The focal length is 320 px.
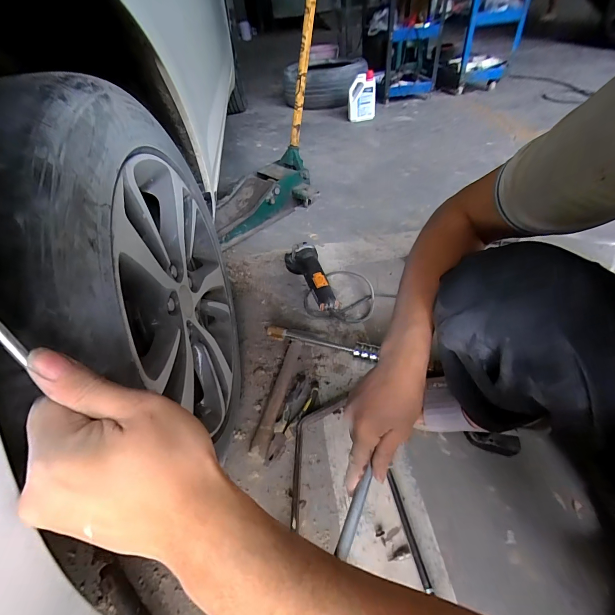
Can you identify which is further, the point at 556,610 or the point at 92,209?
the point at 556,610

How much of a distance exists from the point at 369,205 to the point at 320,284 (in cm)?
63.3

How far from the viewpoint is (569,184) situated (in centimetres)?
26.8

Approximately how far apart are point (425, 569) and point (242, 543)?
47.8 centimetres

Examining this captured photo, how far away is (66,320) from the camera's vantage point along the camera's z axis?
0.778 ft

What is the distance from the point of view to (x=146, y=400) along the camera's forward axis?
0.557 feet

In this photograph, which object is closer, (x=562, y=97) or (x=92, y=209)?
(x=92, y=209)

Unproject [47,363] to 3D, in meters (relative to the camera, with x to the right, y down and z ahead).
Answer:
(-0.131, 0.028, 0.160)

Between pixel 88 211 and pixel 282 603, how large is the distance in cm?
30.1

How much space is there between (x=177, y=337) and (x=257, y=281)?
61.1 centimetres

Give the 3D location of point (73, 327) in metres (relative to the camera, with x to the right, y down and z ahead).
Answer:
(-0.177, 0.015, 0.240)

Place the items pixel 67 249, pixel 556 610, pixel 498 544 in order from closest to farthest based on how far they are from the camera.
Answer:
pixel 67 249
pixel 556 610
pixel 498 544

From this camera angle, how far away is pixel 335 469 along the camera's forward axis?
604 millimetres

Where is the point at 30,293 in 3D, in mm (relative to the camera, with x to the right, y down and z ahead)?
(-192, -10, 221)

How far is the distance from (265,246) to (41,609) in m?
1.11

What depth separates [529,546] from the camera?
48.1cm

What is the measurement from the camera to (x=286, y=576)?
0.469 ft

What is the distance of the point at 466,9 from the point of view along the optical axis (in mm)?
1718

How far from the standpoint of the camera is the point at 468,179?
140.2cm

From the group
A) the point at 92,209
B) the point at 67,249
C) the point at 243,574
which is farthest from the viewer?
the point at 92,209

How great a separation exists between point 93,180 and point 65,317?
12.7cm

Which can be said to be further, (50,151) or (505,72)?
(505,72)

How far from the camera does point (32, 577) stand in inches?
6.75
